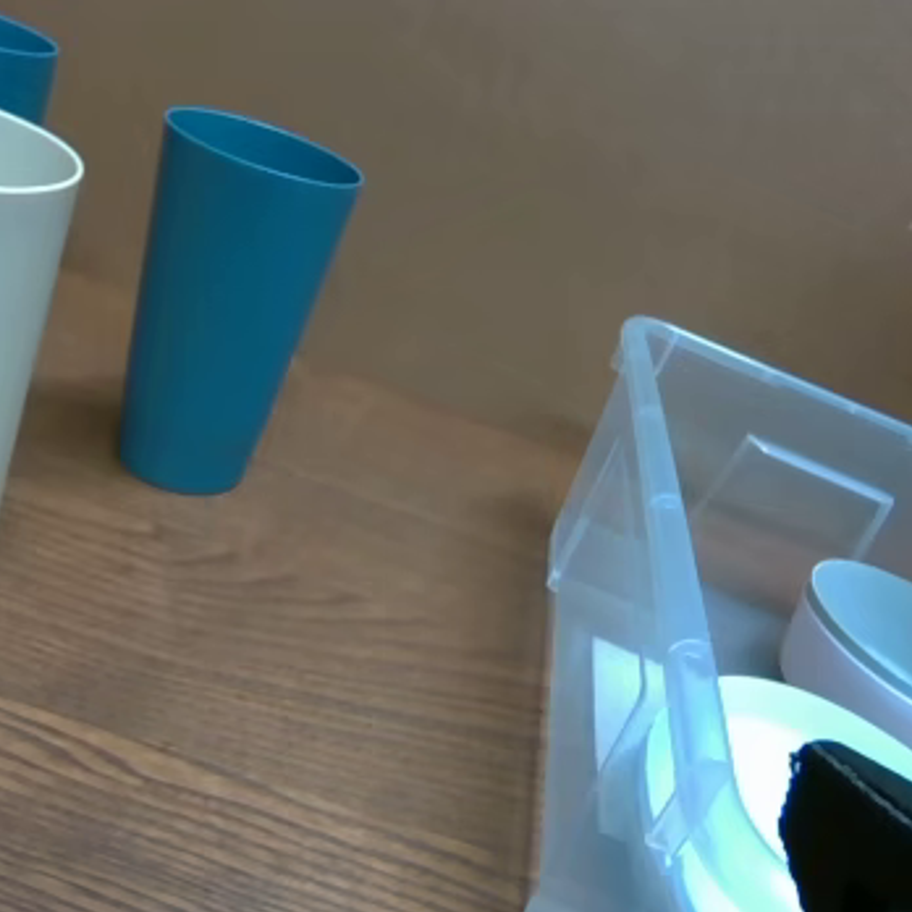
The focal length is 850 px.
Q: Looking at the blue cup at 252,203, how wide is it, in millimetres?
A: Close to 75 mm.
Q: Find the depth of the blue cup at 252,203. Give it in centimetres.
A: Depth: 34.0 cm.
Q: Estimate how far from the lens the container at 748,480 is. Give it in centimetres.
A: Its depth is about 49.1 cm.
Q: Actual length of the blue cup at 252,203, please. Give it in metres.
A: Around 0.180 m, longest side.
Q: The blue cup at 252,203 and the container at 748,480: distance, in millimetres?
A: Somewhere around 325 mm.
